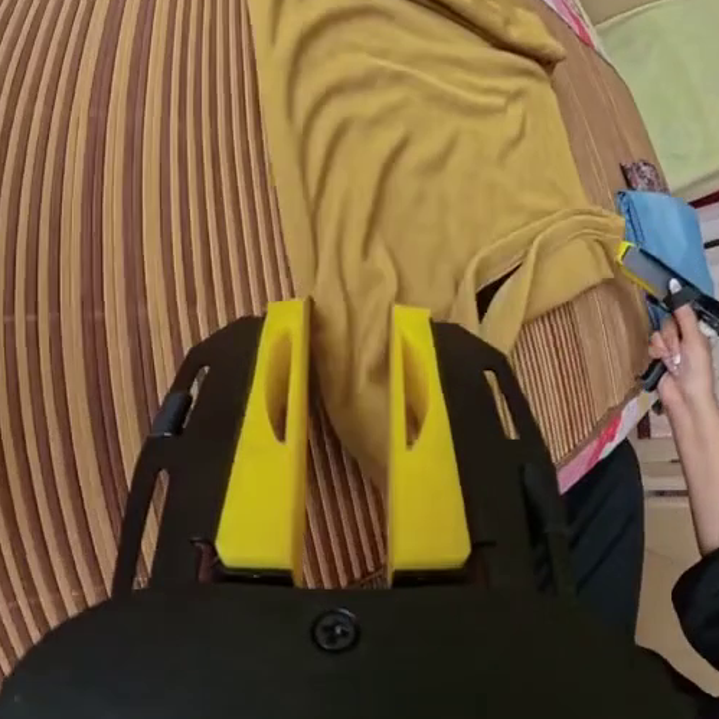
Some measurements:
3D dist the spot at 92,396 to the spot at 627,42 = 2874 mm
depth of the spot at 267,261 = 205 mm
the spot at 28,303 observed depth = 134 mm
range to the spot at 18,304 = 131 mm
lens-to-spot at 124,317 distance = 160 mm
